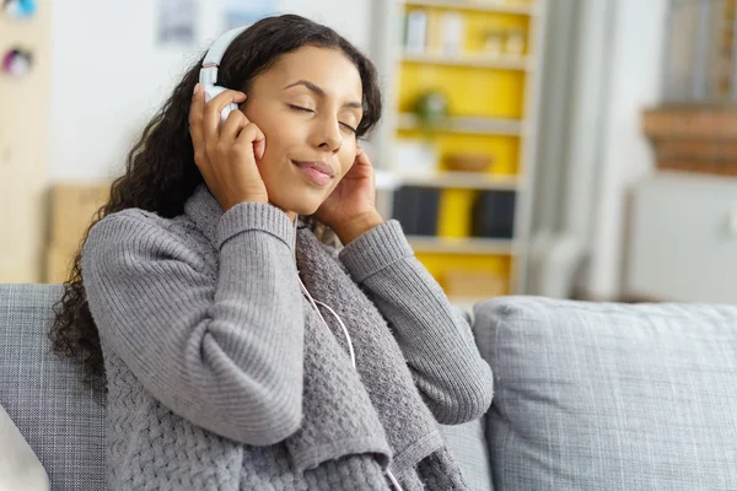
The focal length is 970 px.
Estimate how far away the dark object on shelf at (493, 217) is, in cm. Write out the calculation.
Endpoints: (493, 190), (493, 238)
Physical span ≈ 27.0 cm
Span in the image = 238 - 190 = 48 px
Distance = focal length * physical span / span in the image = 970 * 27.0 / 48 = 545.6 cm
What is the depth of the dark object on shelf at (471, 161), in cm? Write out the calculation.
Endpoints: (444, 161), (491, 163)
Physical span ≈ 26.0 cm
Span in the image = sqrt((491 - 444)^2 + (163 - 161)^2) = 47 px
Distance = focal length * physical span / span in the image = 970 * 26.0 / 47 = 536.6 cm
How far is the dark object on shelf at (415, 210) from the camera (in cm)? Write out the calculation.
Endpoints: (415, 185), (415, 235)
Physical span ≈ 27.5 cm
Span in the image = 235 - 185 = 50 px
Distance = focal length * physical span / span in the image = 970 * 27.5 / 50 = 533.5 cm
